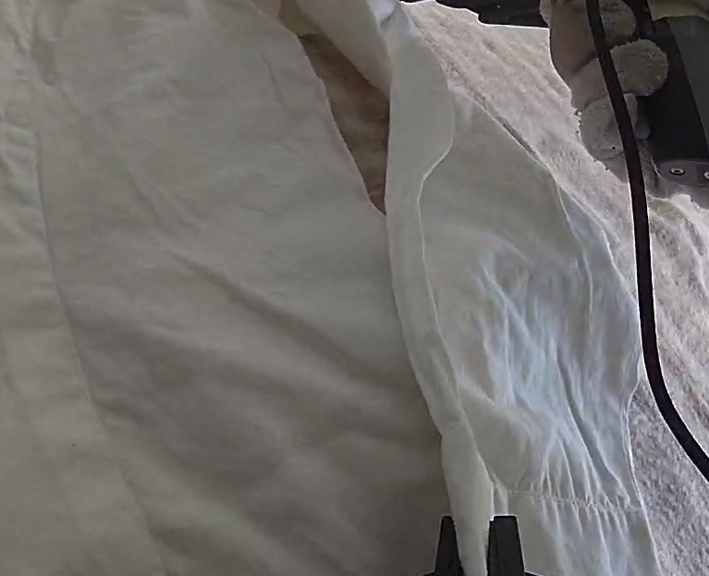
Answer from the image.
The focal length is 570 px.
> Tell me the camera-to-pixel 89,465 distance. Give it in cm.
10.2 cm
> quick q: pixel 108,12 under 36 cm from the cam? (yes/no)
Yes
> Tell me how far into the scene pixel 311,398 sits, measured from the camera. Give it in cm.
13.7 cm
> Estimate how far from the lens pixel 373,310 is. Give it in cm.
16.6 cm
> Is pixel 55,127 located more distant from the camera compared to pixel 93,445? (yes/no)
Yes
